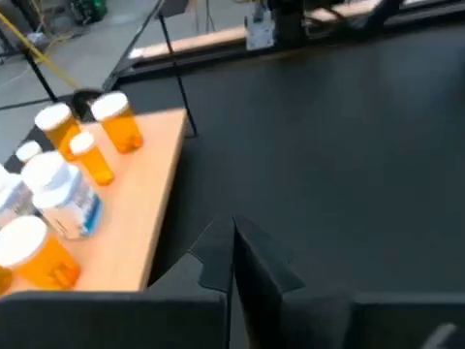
The bottle at <65, 199> less wide than 30 mm? Return a boolean.
false
